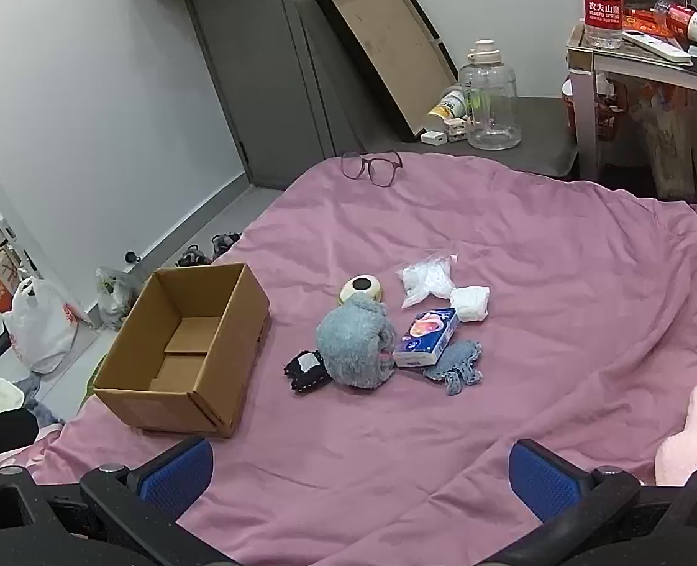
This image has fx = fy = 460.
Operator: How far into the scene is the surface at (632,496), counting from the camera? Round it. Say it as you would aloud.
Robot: seven centimetres
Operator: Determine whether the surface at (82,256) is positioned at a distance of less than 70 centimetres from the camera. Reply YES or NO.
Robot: NO
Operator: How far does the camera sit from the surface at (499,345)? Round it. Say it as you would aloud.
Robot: fifty centimetres
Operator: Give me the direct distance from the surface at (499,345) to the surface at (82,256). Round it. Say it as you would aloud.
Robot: one hundred forty-eight centimetres
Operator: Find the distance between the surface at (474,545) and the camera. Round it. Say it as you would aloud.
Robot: thirty-four centimetres
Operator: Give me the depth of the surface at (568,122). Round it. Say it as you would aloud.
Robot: ninety-seven centimetres
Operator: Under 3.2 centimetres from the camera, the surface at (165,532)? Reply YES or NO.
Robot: NO
